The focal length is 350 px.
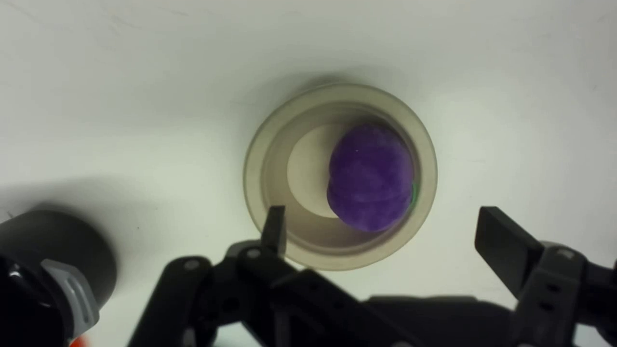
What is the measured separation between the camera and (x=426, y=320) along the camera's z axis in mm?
88

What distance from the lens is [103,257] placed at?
302 mm

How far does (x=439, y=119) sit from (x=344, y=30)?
11.3 centimetres

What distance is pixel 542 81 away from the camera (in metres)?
0.305

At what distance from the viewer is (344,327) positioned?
0.077 m

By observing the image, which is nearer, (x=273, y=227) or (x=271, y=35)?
(x=273, y=227)

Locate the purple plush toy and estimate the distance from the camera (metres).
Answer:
(371,178), 0.258 metres

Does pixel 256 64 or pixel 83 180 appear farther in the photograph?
pixel 83 180

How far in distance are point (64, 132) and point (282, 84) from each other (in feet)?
0.618

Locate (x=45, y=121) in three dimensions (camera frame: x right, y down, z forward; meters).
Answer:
(-0.221, -0.044, 0.295)

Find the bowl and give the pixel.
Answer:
[307,175]

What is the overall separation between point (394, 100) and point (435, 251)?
16.6 centimetres

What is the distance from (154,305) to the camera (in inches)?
3.63

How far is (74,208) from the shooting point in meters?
0.318

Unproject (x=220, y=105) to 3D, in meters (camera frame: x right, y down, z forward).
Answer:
(-0.077, -0.058, 0.298)

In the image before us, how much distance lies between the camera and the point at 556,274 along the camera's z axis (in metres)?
0.097

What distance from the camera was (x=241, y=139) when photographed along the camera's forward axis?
0.308m

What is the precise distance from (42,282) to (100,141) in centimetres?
11.8

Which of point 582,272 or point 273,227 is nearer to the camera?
point 582,272
